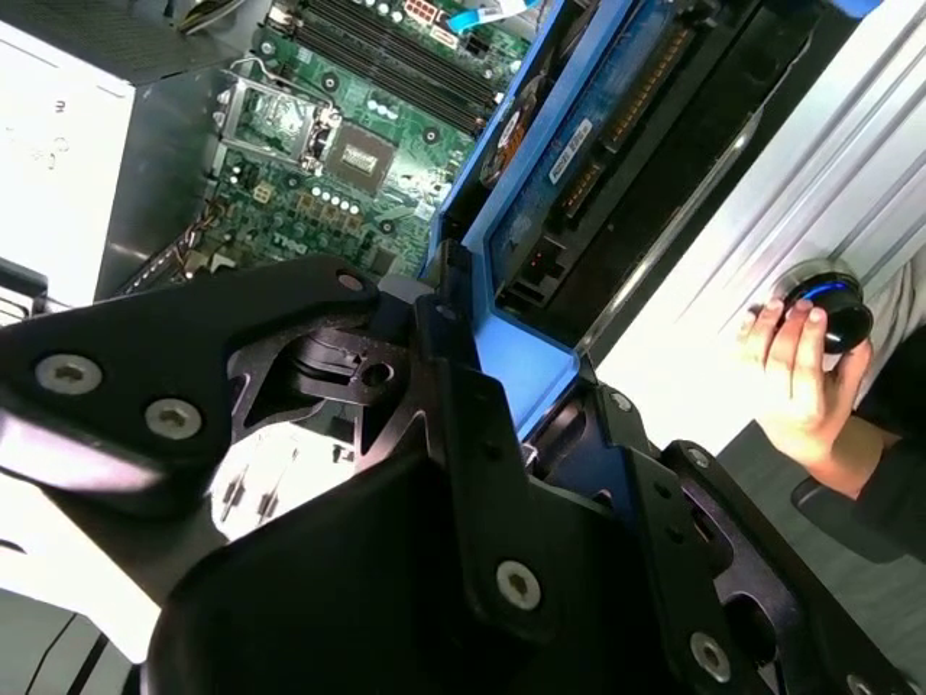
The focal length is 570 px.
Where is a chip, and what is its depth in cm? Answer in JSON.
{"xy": [362, 158], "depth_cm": 40.1}
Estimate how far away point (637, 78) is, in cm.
12.0
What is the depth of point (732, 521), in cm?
10.7
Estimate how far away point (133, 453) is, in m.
0.062
